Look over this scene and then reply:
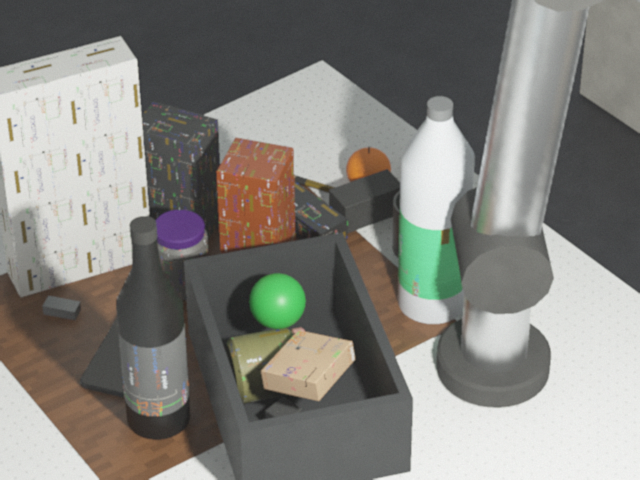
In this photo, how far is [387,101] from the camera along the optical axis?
390.3 centimetres

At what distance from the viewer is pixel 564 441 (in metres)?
2.373

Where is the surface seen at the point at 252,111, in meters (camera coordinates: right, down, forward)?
(-0.097, -0.184, 2.871)

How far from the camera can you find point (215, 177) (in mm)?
2620

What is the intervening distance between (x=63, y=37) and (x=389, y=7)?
67.2cm

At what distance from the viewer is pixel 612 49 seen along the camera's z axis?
377.8cm

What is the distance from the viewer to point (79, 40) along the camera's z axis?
4.067 meters

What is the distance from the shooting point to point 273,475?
2.278 m

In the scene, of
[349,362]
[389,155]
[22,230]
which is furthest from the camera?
[389,155]

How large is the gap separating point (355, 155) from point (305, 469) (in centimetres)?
56.8

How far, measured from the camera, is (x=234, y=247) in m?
2.528

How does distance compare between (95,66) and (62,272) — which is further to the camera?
(62,272)

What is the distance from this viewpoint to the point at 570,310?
2.547 metres

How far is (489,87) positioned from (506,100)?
1.777 metres

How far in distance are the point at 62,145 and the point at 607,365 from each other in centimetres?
72.1

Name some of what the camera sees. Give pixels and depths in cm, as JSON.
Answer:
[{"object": "pencil", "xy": [312, 184], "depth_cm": 272.9}]

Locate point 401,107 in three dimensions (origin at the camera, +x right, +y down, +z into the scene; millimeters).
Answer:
(158, -257, 3888)

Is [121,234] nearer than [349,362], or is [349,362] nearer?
[349,362]
